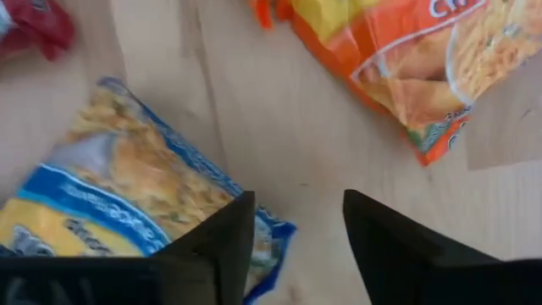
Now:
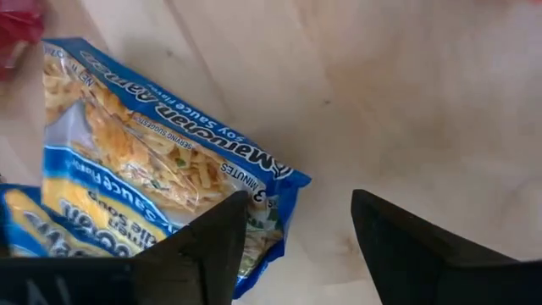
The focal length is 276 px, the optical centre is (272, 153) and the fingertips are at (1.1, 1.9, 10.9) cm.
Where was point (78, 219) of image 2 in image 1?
[32, 251]
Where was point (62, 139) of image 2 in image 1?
[65, 162]
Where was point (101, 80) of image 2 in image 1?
[153, 121]
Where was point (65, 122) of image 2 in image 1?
[81, 147]
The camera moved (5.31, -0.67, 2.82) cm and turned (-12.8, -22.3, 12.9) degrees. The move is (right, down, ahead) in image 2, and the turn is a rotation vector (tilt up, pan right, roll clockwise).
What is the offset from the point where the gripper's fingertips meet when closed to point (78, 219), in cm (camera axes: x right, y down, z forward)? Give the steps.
In image 1: (32, 251)
Lens distortion: small
Without the rotation = (32, 251) rotated by (12.8, 22.3, -12.9) degrees = (200, 202)
Disparity in x = 200 − 78 = 122 px
Pixels from centre = 200 − 272 = -72 px
Depth = (focal length × move right − pixels from centre × move ahead) / disparity = (276 × 5.31 − (-72) × 2.82) / 122 = (1465.56 − (-203.04)) / 122 = 1668.6 / 122 = 13.7 cm
Right of the camera ≈ -9.8 cm
Down from the camera ≈ 3.3 cm
Offset = (right, down, depth) − fingertips = (-9.8, 3.3, 13.7) − (1.1, 1.9, 10.9) = (-10.9, 1.4, 2.8) cm
Between the fingers? no
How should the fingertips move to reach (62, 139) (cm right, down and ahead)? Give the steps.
In image 1: (65, 162)
Lens distortion: small
Without the rotation = (65, 162) rotated by (12.8, 22.3, -12.9) degrees = (199, 131)
Disparity in x = 199 − 62 = 137 px
Pixels from centre = 199 − 272 = -73 px
Depth = (focal length × move right − pixels from centre × move ahead) / disparity = (276 × 5.31 − (-73) × 2.82) / 137 = (1465.56 − (-205.86)) / 137 = 1671.42 / 137 = 12.2 cm
Right of the camera ≈ -9.4 cm
Down from the camera ≈ -0.7 cm
Offset = (right, down, depth) − fingertips = (-9.4, -0.7, 12.2) − (1.1, 1.9, 10.9) = (-10.5, -2.6, 1.3) cm
Between the fingers? no
